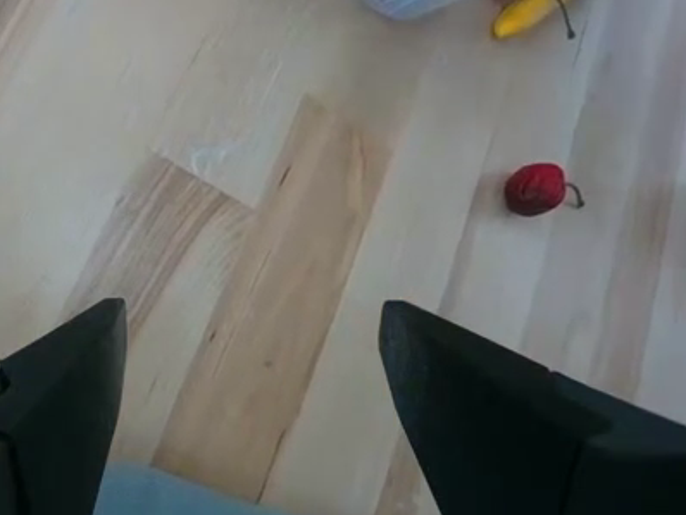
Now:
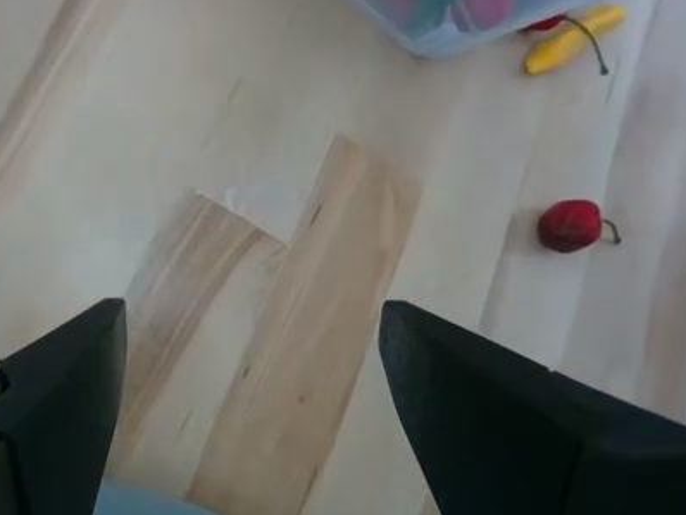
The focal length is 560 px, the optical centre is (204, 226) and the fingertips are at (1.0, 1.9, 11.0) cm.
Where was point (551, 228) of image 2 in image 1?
[516, 192]
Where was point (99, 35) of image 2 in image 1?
out of view
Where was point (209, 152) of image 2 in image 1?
[172, 116]
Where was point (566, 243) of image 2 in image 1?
[530, 207]
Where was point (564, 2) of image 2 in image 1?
out of view
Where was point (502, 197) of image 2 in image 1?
[469, 160]
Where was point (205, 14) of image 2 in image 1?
out of view
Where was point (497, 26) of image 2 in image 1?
out of view
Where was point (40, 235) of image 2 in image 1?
out of view
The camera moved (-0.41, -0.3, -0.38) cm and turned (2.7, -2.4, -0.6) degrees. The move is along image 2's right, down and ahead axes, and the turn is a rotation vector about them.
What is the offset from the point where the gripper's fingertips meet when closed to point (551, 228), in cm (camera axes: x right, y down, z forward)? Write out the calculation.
Match in image 1: (516, 192)
Lens distortion: small
Corrected for the turn = (516, 192) rotated by (-2.7, 2.4, 0.6) degrees = (547, 221)
Parallax in y = 221 − 228 = -7 px, too small to triangulate
Depth by eye ≈ 22.8 cm
Right of the camera ≈ 14.3 cm
Down from the camera ≈ 0.1 cm
From the fingertips = (right, down, depth) − fingertips = (14.3, 0.1, 22.8) − (1.0, 1.9, 11.0) = (13.3, -1.8, 11.8) cm
Would closing now pinch that exact spot? no
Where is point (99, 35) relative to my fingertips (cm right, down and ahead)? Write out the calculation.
Match in image 1: out of view, so can't triangulate
Depth by eye ≈ 17.9 cm
Right of the camera = (x − centre x) × depth ÷ focal length = (99 − 204) × 17.9 ÷ 560 = -3.4 cm
Down from the camera = (y − centre y) × depth ÷ focal length = (35 − 226) × 17.9 ÷ 560 = -6.1 cm
From the fingertips = (right, down, depth) − fingertips = (-3.4, -6.1, 17.9) − (1.0, 1.9, 11.0) = (-4.4, -8.0, 6.9) cm
Would closing now pinch that exact spot? no
